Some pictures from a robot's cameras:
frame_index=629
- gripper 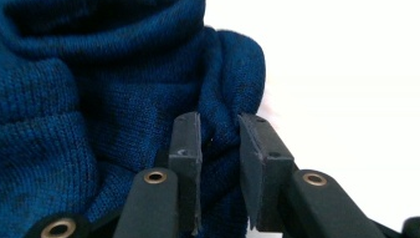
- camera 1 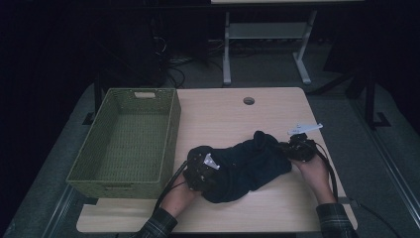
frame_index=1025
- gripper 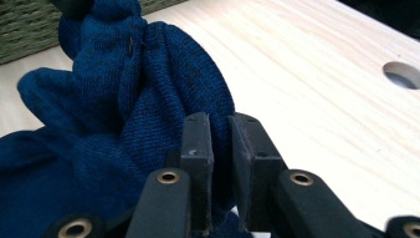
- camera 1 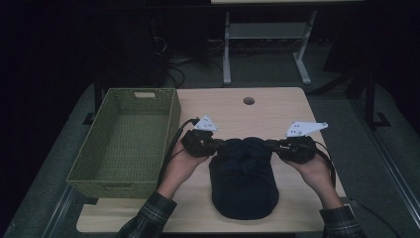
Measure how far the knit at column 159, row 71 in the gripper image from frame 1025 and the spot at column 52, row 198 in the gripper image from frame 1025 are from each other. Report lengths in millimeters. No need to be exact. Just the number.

176

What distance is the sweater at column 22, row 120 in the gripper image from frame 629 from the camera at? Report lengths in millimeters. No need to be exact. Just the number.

87

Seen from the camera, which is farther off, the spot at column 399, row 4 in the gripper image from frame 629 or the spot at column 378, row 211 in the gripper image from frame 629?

spot at column 399, row 4 in the gripper image from frame 629

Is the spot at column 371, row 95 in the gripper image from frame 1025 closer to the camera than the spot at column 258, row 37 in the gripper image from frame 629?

No.

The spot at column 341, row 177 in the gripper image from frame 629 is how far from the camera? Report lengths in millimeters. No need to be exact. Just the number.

147

